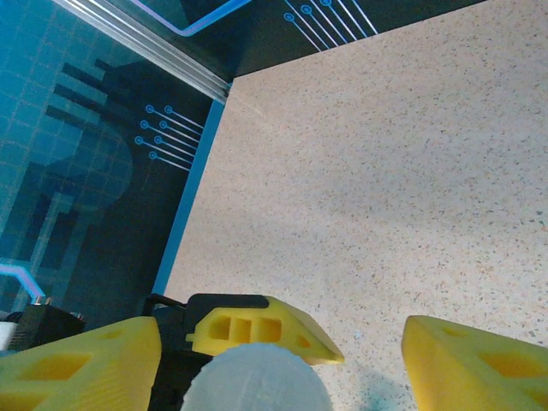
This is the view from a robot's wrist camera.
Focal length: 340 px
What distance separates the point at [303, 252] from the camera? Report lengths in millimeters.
The camera is 477 millimeters from the point at [303, 252].
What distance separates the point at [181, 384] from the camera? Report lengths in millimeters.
The camera is 158 millimeters from the point at [181, 384].
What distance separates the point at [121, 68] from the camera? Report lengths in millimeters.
The camera is 679 millimeters from the point at [121, 68].
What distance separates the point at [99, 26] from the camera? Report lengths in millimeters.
The camera is 638 millimeters from the point at [99, 26].
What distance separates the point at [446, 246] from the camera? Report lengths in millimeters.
The camera is 346 millimeters from the point at [446, 246].
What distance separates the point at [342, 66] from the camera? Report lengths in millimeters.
The camera is 531 millimeters from the point at [342, 66].
